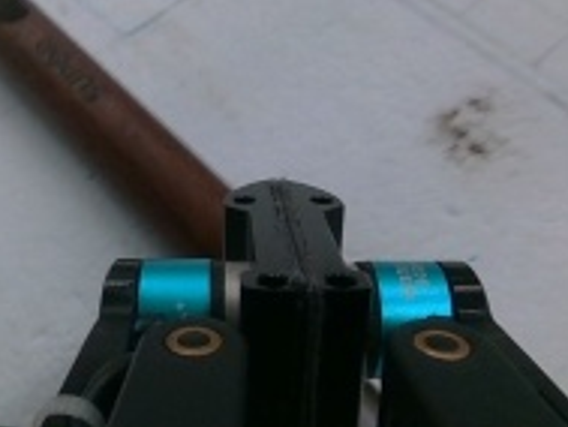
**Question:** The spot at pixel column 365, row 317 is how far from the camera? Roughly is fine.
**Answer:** roughly 0.07 m

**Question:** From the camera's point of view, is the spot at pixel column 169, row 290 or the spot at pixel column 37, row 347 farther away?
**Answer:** the spot at pixel column 37, row 347

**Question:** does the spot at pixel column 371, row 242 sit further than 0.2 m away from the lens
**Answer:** no

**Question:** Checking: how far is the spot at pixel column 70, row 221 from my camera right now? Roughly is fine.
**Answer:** roughly 0.14 m

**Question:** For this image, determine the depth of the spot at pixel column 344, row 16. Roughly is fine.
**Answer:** roughly 0.17 m

